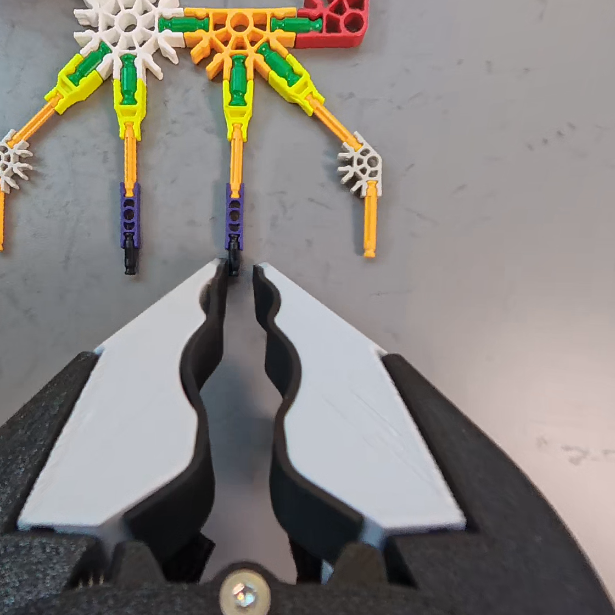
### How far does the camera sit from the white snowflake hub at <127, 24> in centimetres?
14.8

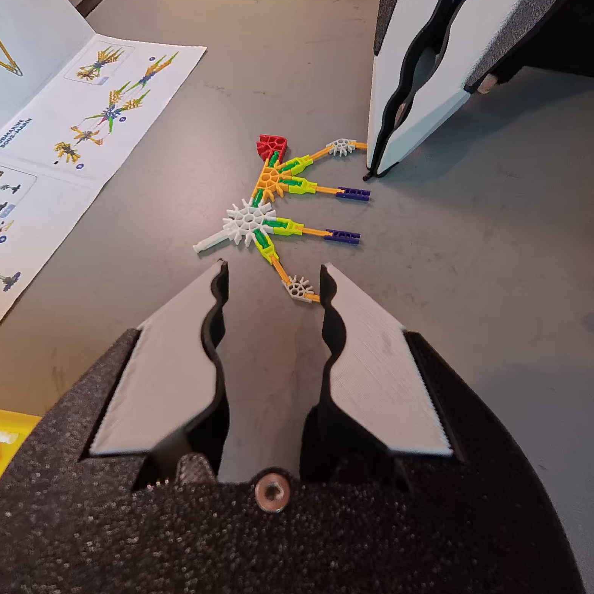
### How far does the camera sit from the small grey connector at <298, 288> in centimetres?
19.1

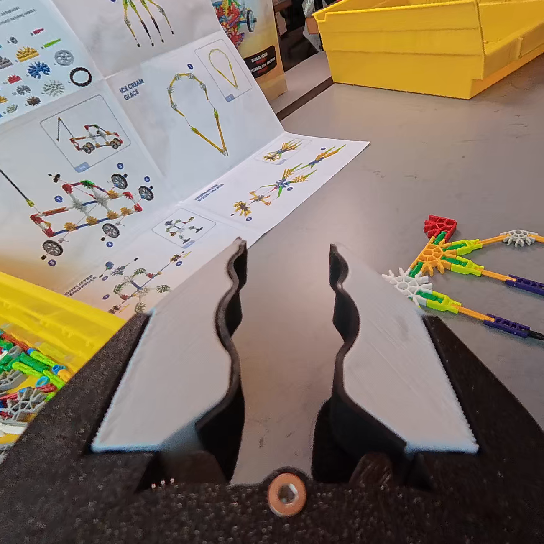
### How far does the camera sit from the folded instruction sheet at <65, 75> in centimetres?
34.0

